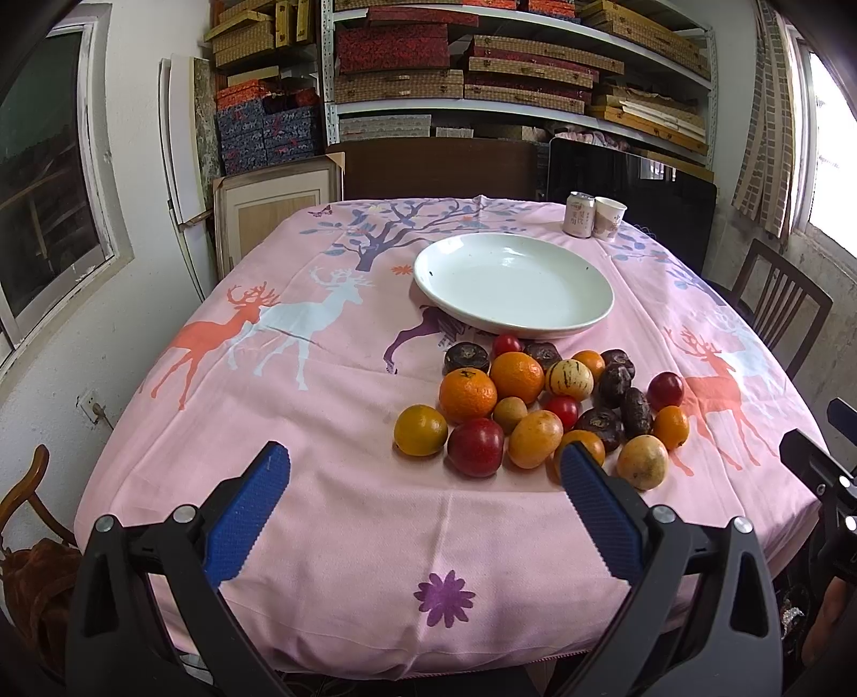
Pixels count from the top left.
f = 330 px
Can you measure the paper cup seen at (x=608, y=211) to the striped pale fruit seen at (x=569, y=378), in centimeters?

roughly 52.3 cm

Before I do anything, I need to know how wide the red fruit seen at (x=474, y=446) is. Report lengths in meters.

Probably around 0.038 m.

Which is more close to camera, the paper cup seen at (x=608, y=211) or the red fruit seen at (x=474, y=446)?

The red fruit.

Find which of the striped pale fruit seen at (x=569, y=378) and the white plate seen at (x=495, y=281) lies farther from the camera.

the white plate

